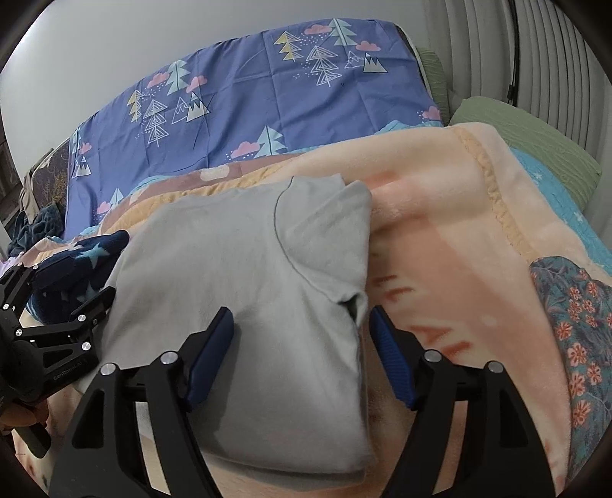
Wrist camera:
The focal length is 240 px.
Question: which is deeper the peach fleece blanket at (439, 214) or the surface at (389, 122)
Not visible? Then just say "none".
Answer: The surface at (389, 122).

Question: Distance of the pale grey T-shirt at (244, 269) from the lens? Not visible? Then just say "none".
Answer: 14.4 centimeters.

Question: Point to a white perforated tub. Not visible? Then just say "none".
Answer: none

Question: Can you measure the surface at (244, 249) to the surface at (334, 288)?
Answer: 7.5 centimeters.

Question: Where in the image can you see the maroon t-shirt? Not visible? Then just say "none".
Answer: none

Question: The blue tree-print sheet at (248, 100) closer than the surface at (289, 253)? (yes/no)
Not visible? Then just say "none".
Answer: No.

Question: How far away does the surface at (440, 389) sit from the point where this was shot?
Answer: 5.4 centimeters.

